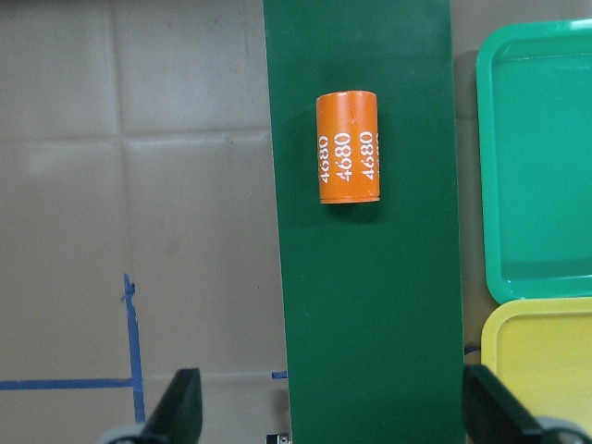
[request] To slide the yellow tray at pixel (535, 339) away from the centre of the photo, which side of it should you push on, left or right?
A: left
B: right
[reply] A: left
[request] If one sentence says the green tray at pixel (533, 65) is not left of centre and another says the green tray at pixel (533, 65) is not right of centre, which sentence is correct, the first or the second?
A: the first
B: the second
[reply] A: the first
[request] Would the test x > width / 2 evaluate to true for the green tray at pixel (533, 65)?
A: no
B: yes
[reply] B: yes
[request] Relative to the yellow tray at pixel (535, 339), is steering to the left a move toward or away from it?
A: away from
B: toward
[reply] A: away from
